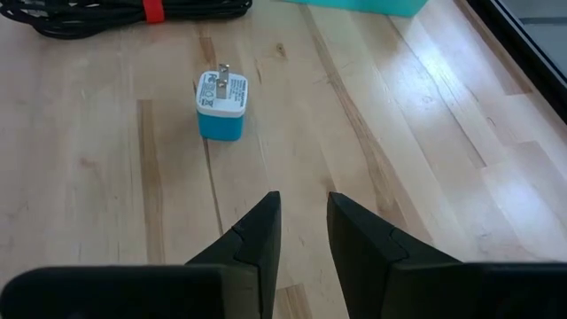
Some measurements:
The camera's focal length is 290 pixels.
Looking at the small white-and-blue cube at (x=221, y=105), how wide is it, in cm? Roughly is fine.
3 cm
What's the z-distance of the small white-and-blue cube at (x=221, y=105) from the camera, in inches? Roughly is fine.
7 in
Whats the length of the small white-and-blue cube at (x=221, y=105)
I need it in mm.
53 mm
